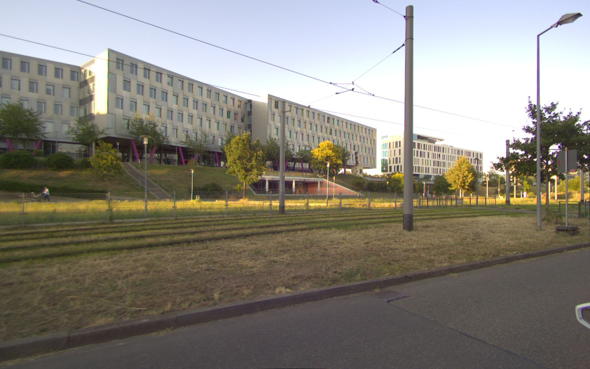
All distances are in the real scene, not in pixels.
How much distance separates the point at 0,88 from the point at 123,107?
2363 cm

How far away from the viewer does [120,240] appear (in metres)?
7.68

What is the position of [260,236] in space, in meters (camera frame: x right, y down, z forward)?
(-0.99, 1.30, 8.14)

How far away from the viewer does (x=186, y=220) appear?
1209 centimetres

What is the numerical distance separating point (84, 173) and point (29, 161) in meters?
6.91

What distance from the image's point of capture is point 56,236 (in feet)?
27.0

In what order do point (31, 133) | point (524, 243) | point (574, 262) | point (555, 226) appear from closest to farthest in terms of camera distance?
point (574, 262), point (524, 243), point (555, 226), point (31, 133)

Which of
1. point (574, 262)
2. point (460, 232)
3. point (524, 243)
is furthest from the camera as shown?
point (460, 232)

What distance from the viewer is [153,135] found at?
58.2 metres

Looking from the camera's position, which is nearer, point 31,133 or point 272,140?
point 31,133

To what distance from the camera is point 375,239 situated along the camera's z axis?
8080 millimetres

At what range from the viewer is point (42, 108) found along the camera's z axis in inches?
2485

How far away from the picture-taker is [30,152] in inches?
1767

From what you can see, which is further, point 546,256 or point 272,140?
point 272,140

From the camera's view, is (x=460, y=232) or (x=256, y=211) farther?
(x=256, y=211)

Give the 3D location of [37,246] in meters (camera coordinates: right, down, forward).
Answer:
(-5.91, 1.30, 6.87)

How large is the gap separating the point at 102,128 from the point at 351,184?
181 feet

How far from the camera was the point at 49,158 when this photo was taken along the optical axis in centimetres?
4496

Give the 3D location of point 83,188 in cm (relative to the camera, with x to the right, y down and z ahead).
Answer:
(-2846, 26, 4030)

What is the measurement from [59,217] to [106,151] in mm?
37424

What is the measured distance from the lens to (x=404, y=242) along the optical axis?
7.91 meters

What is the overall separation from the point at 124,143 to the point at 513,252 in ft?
263

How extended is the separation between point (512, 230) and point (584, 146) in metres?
5.24
